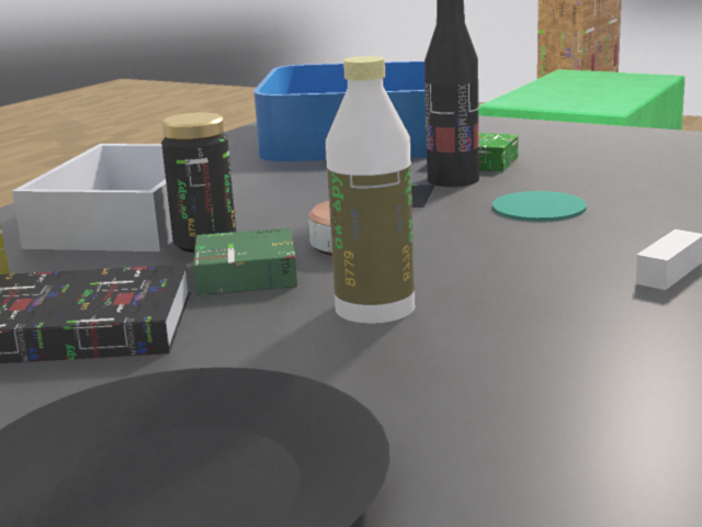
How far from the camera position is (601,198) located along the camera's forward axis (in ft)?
3.49

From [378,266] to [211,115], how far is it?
276mm

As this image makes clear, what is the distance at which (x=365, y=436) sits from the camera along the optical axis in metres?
0.58

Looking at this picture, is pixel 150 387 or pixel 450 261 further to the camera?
pixel 450 261

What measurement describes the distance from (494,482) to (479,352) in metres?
0.17

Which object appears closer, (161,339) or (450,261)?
(161,339)

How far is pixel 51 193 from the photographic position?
3.176 feet

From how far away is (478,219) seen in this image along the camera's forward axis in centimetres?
101.5

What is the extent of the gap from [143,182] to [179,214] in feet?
0.75

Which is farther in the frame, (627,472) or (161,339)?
(161,339)

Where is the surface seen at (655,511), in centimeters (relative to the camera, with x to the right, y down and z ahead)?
(16.0, 13.0, 52.2)

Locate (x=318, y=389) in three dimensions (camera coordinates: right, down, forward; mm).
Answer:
(-20, 79, 634)

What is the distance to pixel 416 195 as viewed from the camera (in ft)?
3.61

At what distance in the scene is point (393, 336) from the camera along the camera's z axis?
752 millimetres

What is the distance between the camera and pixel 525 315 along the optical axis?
0.78 meters

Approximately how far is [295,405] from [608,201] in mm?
544

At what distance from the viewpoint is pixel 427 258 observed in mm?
911
